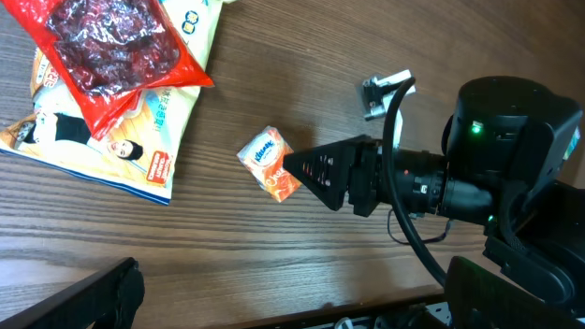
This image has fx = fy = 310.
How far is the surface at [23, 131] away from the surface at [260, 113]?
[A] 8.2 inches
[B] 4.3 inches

[A]

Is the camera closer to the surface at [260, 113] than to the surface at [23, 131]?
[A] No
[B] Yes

[A]

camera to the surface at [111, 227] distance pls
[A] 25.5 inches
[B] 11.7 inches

[B]

